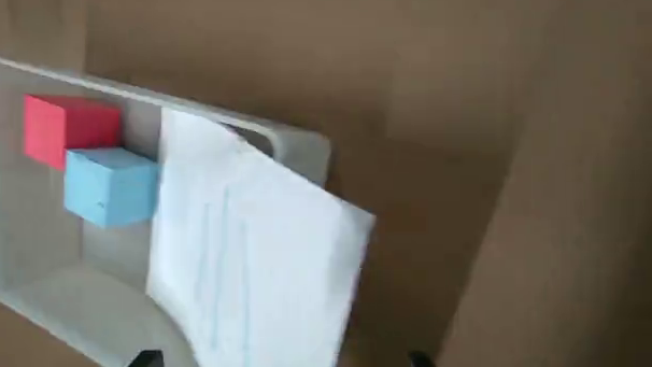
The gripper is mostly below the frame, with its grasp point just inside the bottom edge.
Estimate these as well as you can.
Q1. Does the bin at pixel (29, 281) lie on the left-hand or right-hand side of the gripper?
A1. left

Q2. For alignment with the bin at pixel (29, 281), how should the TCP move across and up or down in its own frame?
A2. left by 30.7 centimetres / down by 5.3 centimetres

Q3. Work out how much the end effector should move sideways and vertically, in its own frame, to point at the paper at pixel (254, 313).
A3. left by 3.0 centimetres / down by 2.4 centimetres

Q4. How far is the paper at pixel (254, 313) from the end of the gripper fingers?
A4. 12.0 centimetres

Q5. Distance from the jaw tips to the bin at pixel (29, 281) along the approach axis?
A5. 29.3 centimetres

